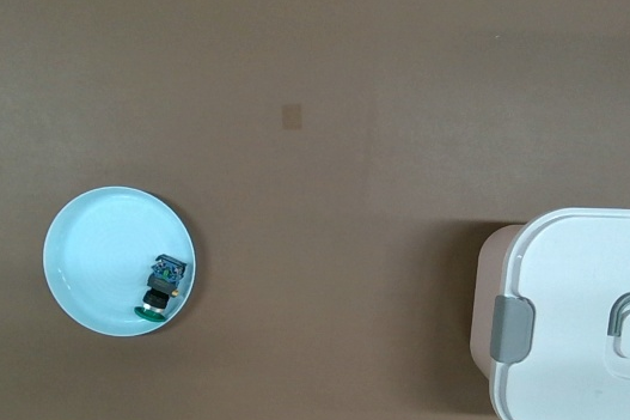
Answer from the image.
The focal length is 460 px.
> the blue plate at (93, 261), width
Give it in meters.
about 0.187 meters
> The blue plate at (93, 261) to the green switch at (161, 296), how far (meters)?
about 0.101 meters
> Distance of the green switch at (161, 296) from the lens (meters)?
about 0.564 meters
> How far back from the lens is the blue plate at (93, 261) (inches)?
about 22.8 inches
